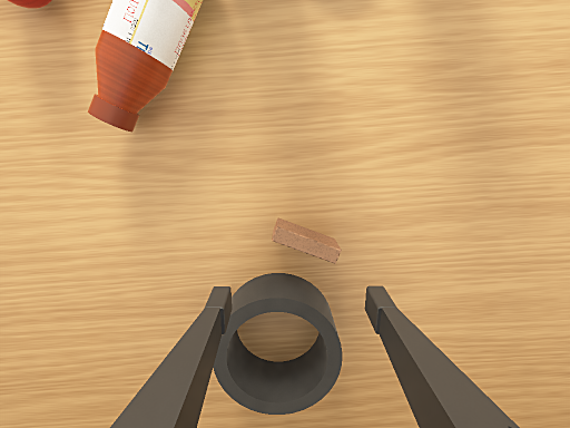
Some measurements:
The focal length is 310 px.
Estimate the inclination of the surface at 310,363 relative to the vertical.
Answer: 0°
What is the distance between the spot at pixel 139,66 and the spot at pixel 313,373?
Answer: 25.8 cm
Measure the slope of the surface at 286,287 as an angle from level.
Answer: 90°
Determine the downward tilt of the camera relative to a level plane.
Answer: 79°
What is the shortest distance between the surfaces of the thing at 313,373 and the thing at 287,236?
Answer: 3.1 cm
